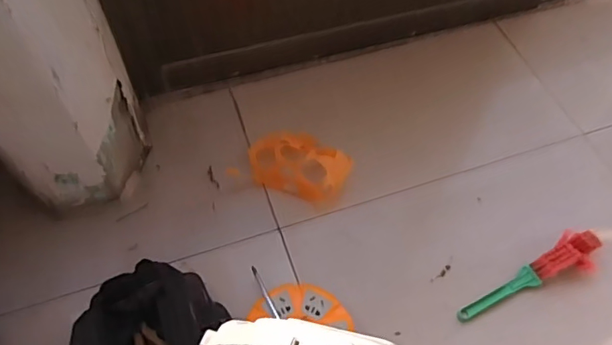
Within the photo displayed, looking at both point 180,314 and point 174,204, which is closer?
point 180,314

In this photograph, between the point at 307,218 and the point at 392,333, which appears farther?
the point at 307,218

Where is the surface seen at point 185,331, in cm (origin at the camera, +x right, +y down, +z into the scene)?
(-14.9, 19.6, 60.8)

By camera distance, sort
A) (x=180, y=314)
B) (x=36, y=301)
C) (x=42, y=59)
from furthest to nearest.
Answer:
(x=36, y=301), (x=180, y=314), (x=42, y=59)

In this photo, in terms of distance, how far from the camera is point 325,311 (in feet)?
2.290

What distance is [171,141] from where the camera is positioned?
860mm

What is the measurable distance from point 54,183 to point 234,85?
14.49 inches

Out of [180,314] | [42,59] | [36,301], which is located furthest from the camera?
[36,301]

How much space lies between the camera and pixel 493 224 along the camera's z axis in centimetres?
81.1

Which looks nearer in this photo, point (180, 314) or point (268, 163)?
point (180, 314)

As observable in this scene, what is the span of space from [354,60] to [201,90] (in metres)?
0.306

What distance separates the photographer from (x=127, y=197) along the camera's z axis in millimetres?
797

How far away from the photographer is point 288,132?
86.6 cm

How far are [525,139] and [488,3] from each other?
0.305m

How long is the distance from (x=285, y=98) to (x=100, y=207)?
375 millimetres

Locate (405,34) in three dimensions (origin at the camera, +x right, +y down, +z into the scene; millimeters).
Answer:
(201, -279, 994)

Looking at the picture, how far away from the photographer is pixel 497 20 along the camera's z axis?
1.070m

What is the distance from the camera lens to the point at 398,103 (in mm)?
922

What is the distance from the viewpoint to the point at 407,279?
762 mm

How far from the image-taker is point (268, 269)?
76.1cm

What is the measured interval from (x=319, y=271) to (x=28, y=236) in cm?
44.7

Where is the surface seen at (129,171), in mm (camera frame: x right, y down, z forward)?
(-292, -1, 810)

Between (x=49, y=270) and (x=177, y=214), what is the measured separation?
0.202 m
